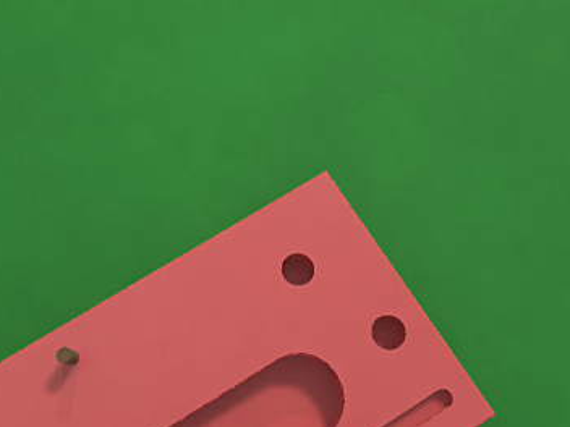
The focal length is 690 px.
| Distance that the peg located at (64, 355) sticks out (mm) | 9 |
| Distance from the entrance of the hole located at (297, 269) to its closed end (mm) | 9 |
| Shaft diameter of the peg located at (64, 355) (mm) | 4 |
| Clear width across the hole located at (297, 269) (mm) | 10 |
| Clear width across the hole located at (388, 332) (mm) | 10 |
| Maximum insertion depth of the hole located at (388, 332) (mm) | 9 |
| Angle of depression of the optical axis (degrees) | 73 |
